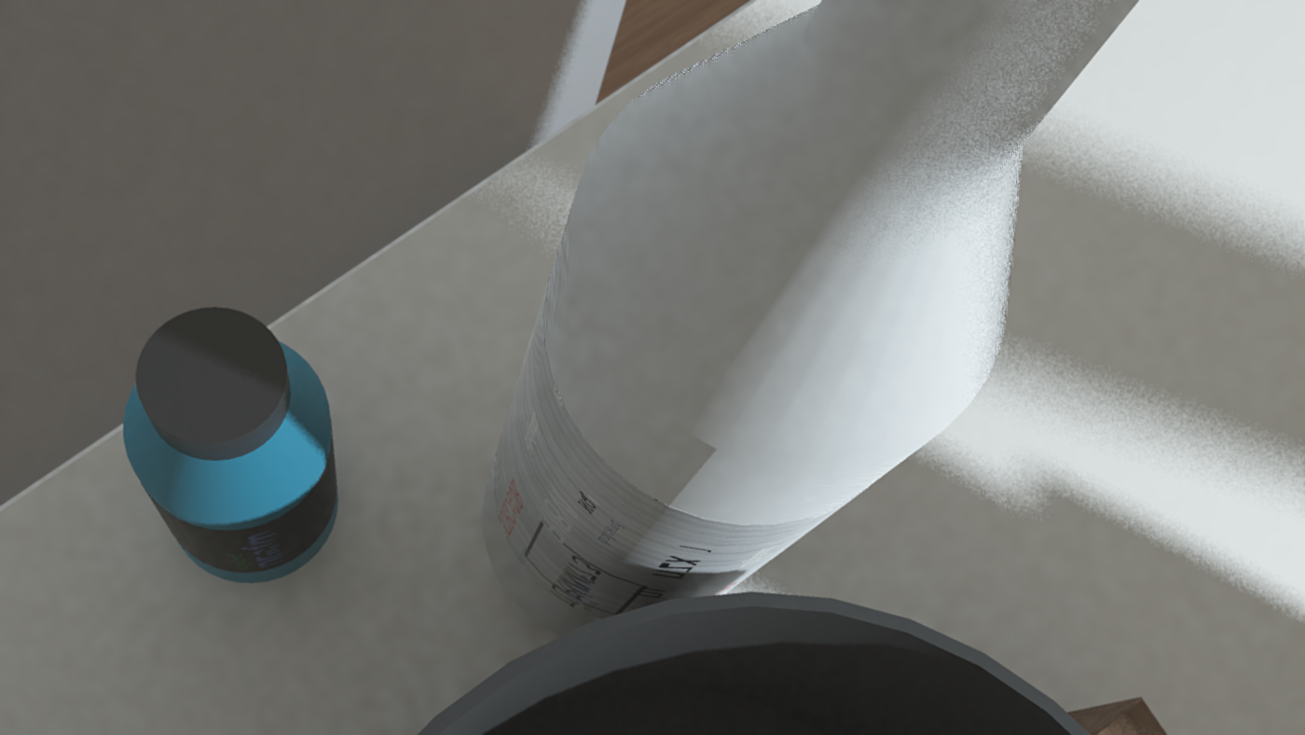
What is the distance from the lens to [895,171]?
0.16 m

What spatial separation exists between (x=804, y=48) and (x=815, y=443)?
6.3 centimetres

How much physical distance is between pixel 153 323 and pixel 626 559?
0.76 metres

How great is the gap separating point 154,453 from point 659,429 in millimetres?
133

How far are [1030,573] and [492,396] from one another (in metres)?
0.18

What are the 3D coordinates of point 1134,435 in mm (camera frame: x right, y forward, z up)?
(160, 434, -22)

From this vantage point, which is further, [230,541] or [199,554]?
[199,554]

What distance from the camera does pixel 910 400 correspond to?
0.650 ft

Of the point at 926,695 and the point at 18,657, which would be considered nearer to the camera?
the point at 926,695

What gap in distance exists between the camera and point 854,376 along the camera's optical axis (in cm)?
19.0

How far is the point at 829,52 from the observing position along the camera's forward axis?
15.8cm

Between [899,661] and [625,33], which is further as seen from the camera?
[625,33]

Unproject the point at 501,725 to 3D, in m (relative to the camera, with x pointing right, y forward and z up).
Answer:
(-0.041, 0.352, -0.096)

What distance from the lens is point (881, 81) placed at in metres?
0.15

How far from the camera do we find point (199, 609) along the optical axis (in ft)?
1.17

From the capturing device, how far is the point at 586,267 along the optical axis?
8.10 inches

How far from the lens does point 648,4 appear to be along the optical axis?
1.29 meters
